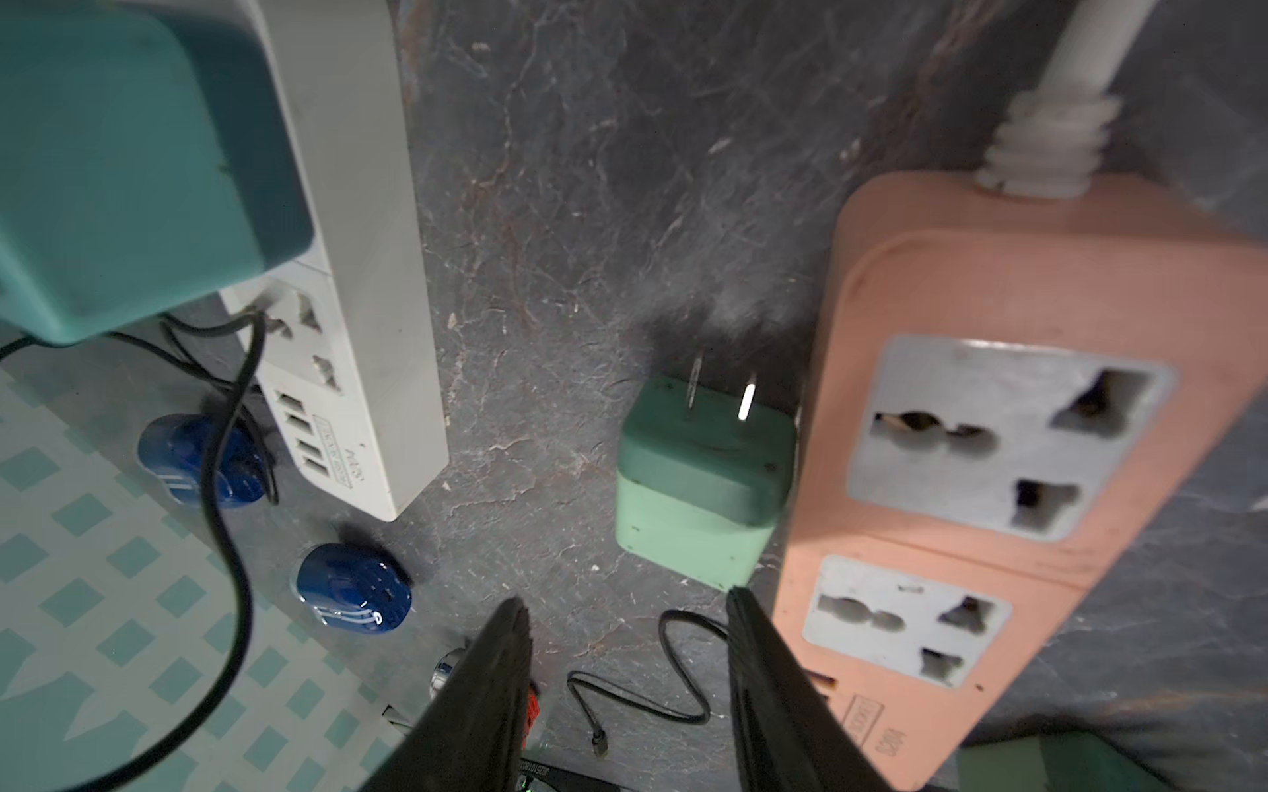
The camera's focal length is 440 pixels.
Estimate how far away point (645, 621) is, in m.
0.20
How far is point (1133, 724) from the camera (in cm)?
12.6
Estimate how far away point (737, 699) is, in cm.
9.3
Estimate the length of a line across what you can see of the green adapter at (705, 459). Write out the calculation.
Physical size ≈ 4.9 cm
Edges: (669, 568), (727, 394)
Apparent size = sqrt((727 - 669)^2 + (568 - 394)^2) = 183 px
